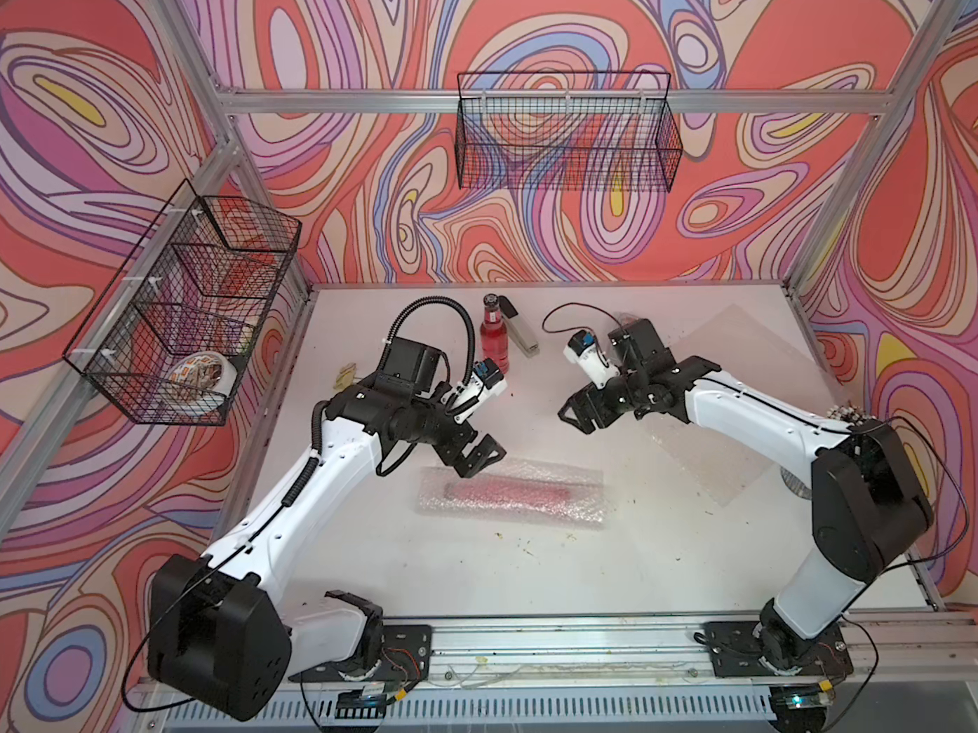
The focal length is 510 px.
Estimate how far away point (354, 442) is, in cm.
52.5
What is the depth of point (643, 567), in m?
0.83
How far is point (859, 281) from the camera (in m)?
1.03
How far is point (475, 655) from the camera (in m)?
0.76
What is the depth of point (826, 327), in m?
1.16
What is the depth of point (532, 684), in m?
0.73
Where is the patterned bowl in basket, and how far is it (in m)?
(202, 381), 0.732 m
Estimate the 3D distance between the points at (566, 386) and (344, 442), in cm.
59.0
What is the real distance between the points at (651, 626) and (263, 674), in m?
0.57
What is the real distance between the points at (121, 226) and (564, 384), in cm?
76.6
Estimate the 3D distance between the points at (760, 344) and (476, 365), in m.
0.73
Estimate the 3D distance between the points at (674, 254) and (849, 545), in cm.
83.1
